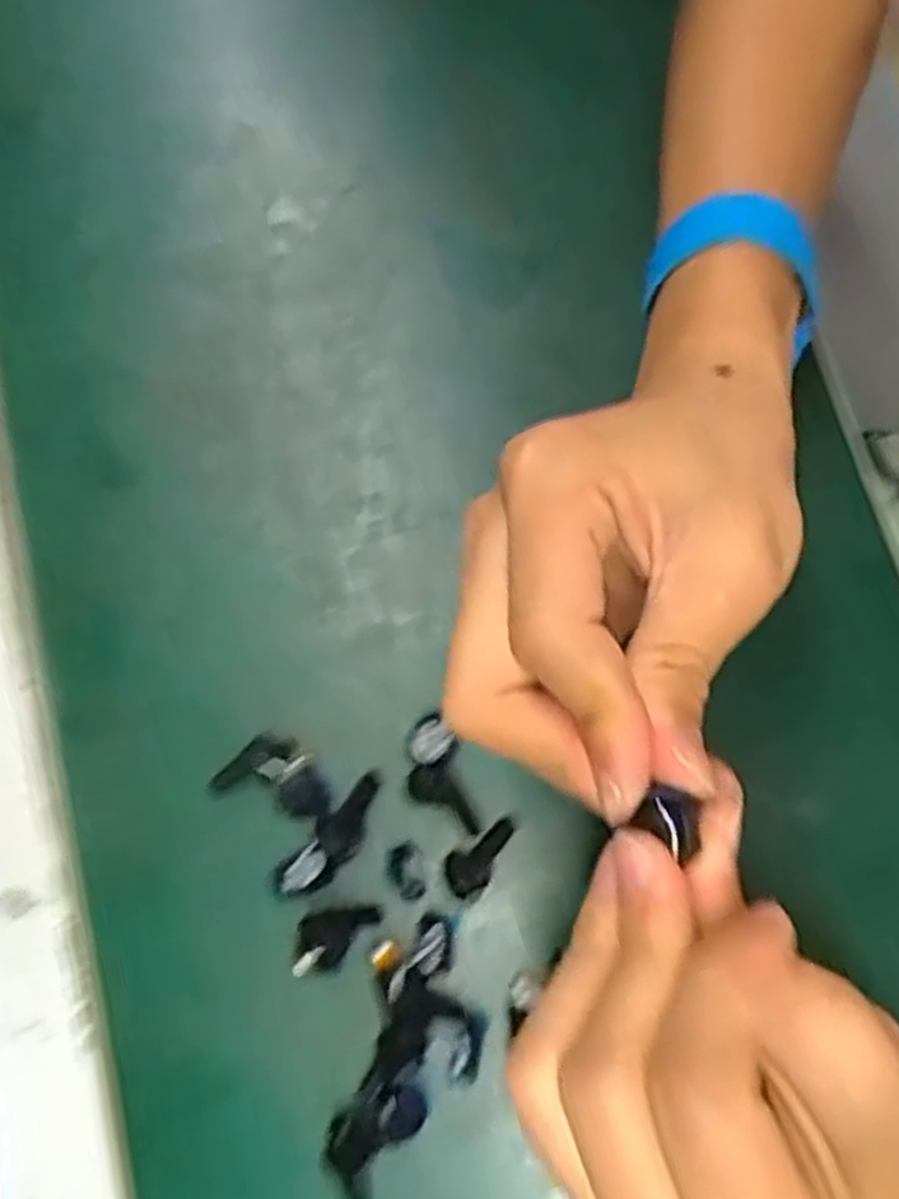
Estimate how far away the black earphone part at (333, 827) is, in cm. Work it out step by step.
Edges: (380, 779), (280, 896)
Physical span: about 5.0 cm
Span in pixels = sqrt((380 - 280)^2 + (896 - 779)^2) = 154 px
Focal length: about 950 px
Depth = focal length * physical span / span in pixels = 950 * 5.0 / 154 = 30.8 cm
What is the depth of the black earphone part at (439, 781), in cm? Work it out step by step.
Edges: (433, 711), (467, 835)
Physical span: about 4.2 cm
Span in pixels = sqrt((467 - 433)^2 + (835 - 711)^2) = 129 px
Depth = focal length * physical span / span in pixels = 950 * 4.2 / 129 = 30.9 cm
